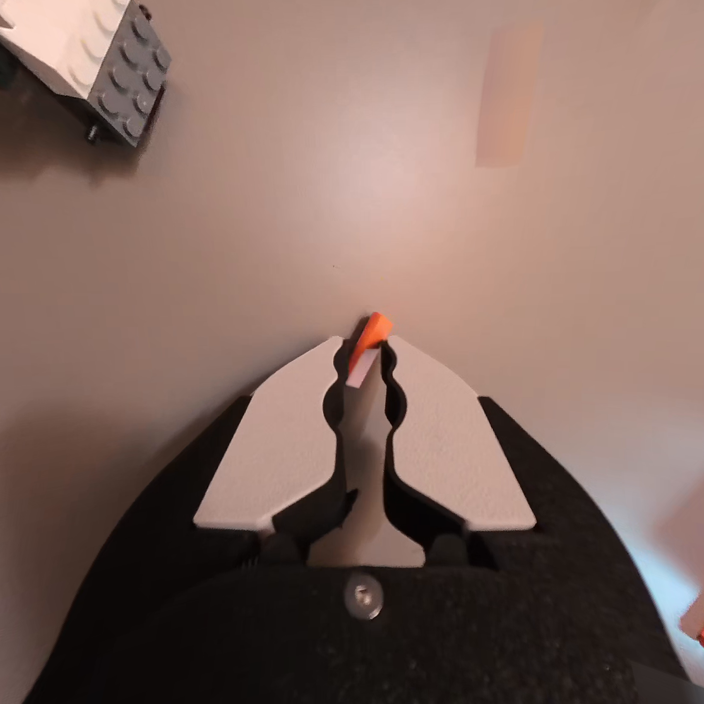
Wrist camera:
1. Which is at less depth: the table at x=396, y=180 or pixel x=300, y=478?
Pixel x=300, y=478 is nearer the lens.
2. Check which of the small orange tile at x=370, y=335 and pixel x=599, y=470 is farther from the camera.
Pixel x=599, y=470 is more distant.
3. what is distance between the small orange tile at x=370, y=335 and the table at x=396, y=180
Roughly is fine.
I get 3 inches.
4. Where along the depth axis is pixel x=698, y=508, counting from the camera? Roughly is fine.
I'd estimate 9 inches.
5. Seen from the camera, which is farther off, pixel x=91, y=456 or pixel x=92, y=131?
Pixel x=91, y=456 is the farther one.
6. Please give distance of pixel x=599, y=470 from pixel x=22, y=432. Roughly is fine.
That's roughly 11 inches.
7. What's the straight distance from pixel x=92, y=131 over to pixel x=91, y=456? Roughly is fine.
Close to 4 inches.
8. From where this photo was taken, how far away is pixel x=22, y=432? Roughly is fine.
Close to 5 inches.
